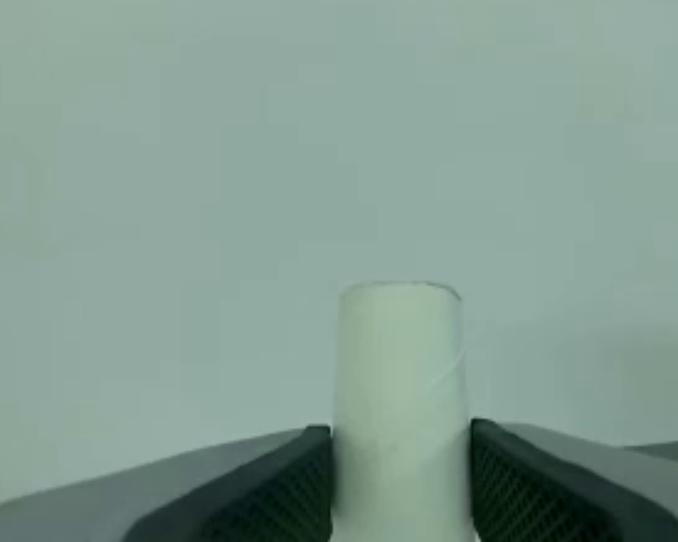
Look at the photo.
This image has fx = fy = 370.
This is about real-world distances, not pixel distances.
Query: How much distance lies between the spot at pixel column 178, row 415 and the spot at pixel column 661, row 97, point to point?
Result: Just about 24.5 inches.
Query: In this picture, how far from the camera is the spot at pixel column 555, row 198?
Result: Estimated at 12.1 inches.
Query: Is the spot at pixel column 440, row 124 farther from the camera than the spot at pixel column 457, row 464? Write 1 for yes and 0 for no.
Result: 1
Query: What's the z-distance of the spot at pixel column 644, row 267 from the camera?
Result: The depth is 11.8 inches.
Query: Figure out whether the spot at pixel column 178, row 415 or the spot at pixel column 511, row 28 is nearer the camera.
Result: the spot at pixel column 178, row 415
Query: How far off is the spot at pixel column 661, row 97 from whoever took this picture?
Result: Somewhere near 13.2 inches.
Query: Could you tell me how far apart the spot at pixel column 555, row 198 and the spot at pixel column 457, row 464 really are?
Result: Best guess: 11.5 inches.
